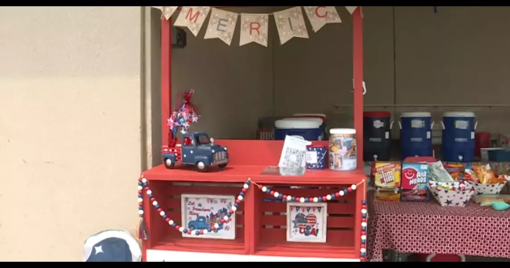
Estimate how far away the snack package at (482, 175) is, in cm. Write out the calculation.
Opposite edges: (480, 165), (489, 183)
Actual size ≈ 8.5 cm
Apparent size = √((489 - 480)² + (183 - 165)²) = 20 px
Focal length ≈ 470 px
Depth = focal length · actual size / apparent size = 470 · 8.5 / 20 = 199.8 cm
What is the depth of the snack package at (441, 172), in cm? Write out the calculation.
Opposite edges: (429, 179), (454, 179)
Actual size ≈ 9.9 cm
Apparent size = 454 - 429 = 25 px
Depth = focal length · actual size / apparent size = 470 · 9.9 / 25 = 186.1 cm
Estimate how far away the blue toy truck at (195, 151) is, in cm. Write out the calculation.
Opposite edges: (161, 154), (227, 149)
Actual size ≈ 22.6 cm
Apparent size = √((227 - 161)² + (154 - 149)²) = 66 px
Depth = focal length · actual size / apparent size = 470 · 22.6 / 66 = 160.9 cm
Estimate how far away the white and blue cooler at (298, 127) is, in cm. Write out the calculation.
Opposite edges: (274, 128), (323, 129)
Actual size ≈ 19.9 cm
Apparent size = √((323 - 274)² + (129 - 128)²) = 49 px
Depth = focal length · actual size / apparent size = 470 · 19.9 / 49 = 190.9 cm
